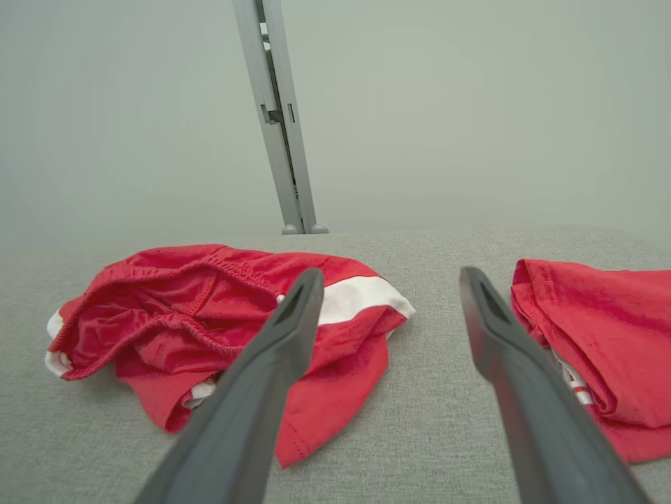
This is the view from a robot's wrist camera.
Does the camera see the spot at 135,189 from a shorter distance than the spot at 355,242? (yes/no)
No.
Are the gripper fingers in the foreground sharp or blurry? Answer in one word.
Blurry
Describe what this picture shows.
Two dark gripper fingers reach over a grey surface where red cloth items with white parts lie on the left and right, with a pale wall and a metal post behind.
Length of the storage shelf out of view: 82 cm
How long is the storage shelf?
82 cm
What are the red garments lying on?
They are lying on a grey, fabric-like surface.
